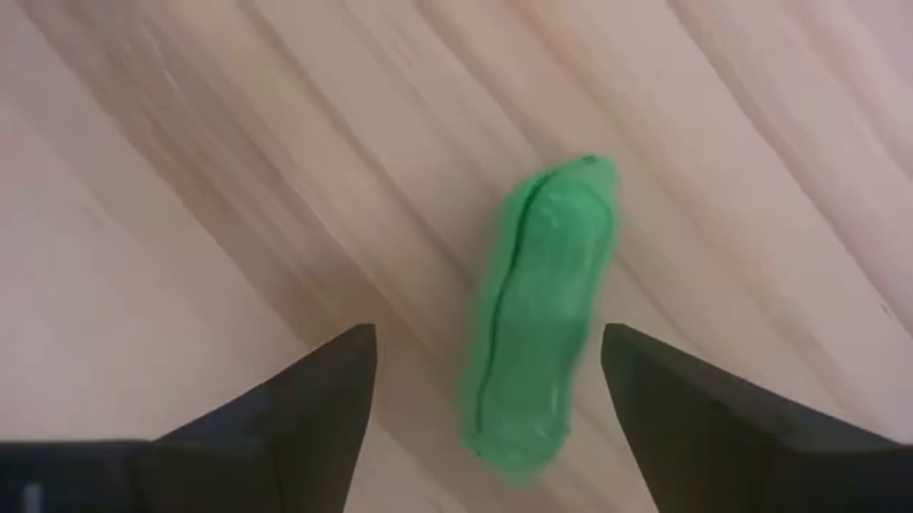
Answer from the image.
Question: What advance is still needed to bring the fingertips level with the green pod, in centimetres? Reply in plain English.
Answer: About 0.5 cm.

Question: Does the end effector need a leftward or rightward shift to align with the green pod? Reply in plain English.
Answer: Pretty sure it's right.

